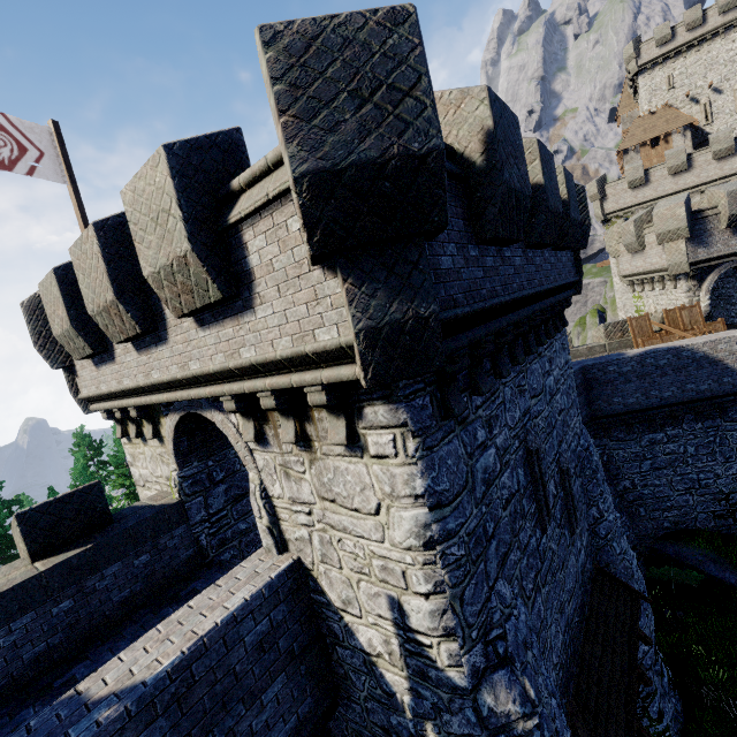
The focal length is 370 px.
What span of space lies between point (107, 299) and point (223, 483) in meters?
5.01

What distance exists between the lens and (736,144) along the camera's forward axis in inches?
1212

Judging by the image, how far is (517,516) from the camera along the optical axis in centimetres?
652

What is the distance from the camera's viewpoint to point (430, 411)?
4559 millimetres

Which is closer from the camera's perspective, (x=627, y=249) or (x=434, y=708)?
(x=434, y=708)

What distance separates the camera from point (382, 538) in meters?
4.92

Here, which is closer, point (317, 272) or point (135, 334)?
point (317, 272)

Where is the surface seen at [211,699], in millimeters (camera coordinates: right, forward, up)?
(-2073, 4859, -4366)

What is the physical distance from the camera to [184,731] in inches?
180

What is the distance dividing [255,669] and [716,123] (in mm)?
60332

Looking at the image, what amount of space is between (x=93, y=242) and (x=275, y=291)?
3.71m

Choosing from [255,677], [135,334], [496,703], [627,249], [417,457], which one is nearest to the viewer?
[417,457]

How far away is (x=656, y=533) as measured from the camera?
59.7 feet

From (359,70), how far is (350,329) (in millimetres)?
2182

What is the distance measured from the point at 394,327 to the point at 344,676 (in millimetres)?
6247

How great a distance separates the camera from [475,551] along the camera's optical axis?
5094mm

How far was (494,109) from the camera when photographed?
4594 millimetres

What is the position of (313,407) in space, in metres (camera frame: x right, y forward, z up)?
(-0.69, 4.66, -0.49)

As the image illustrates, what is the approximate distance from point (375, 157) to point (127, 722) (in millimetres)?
6481

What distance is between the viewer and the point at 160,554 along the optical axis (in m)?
7.84

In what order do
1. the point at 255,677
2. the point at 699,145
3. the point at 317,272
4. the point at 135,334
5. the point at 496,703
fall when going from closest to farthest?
the point at 317,272
the point at 496,703
the point at 255,677
the point at 135,334
the point at 699,145

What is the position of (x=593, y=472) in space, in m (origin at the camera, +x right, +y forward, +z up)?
(6.97, 11.41, -3.23)

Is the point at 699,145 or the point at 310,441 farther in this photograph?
the point at 699,145
